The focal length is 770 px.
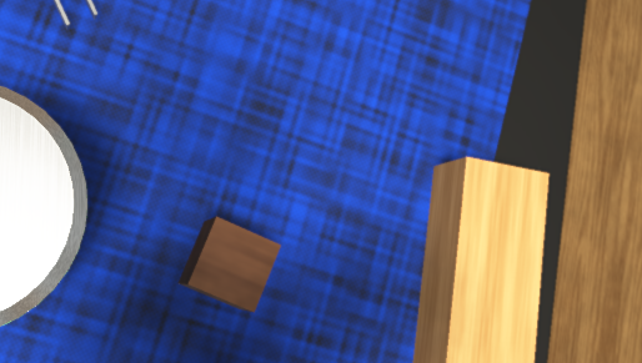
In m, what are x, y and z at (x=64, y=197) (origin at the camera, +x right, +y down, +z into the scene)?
(-0.074, 0.005, 0.218)

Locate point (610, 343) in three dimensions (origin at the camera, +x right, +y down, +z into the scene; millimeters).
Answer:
(403, 227, 1126)

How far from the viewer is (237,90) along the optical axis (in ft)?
1.16

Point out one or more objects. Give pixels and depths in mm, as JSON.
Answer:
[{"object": "block", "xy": [479, 302], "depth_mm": 343}, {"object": "cube", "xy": [230, 263], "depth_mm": 312}]

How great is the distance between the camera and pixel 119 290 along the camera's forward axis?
326 millimetres

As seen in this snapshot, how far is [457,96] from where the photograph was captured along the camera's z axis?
0.39 meters

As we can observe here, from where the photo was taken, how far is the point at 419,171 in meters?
0.38

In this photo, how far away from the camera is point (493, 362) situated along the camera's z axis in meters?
0.34

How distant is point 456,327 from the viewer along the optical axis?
13.30 inches

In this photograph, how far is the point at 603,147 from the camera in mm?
1162

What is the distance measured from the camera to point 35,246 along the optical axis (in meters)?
0.21
